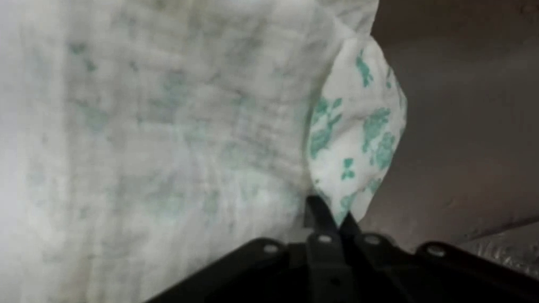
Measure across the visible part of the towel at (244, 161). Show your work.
True size ≈ 14.7 cm
Endpoints: (26, 161), (390, 161)
Size in pixels = 390 − 26 = 364 px
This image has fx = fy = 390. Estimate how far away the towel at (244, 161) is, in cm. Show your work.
Distance = focal length × true size ÷ size in pixels = 390 × 14.7 ÷ 364 = 15.8 cm
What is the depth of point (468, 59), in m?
0.365
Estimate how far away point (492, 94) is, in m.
0.380
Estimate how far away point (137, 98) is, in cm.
15.6
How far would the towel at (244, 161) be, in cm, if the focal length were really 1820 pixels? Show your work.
Distance = focal length × true size ÷ size in pixels = 1820 × 14.7 ÷ 364 = 73.5 cm
